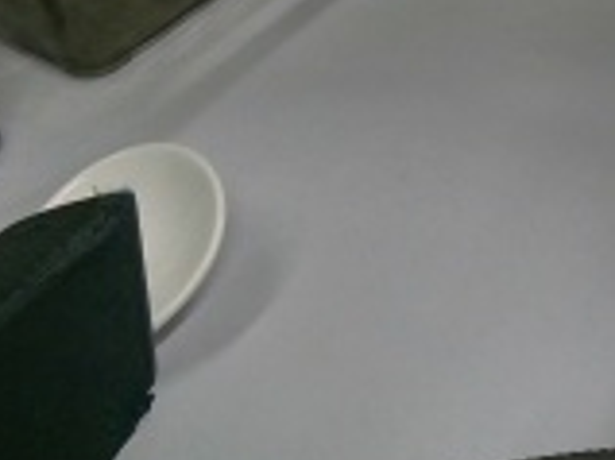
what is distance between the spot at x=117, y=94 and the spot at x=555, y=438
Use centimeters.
Approx. 15.0 cm
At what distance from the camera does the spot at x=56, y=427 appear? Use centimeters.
Approx. 7.8 cm
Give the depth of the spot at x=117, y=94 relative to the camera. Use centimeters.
Approx. 24.5 cm
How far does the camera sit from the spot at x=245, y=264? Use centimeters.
Approx. 20.2 cm
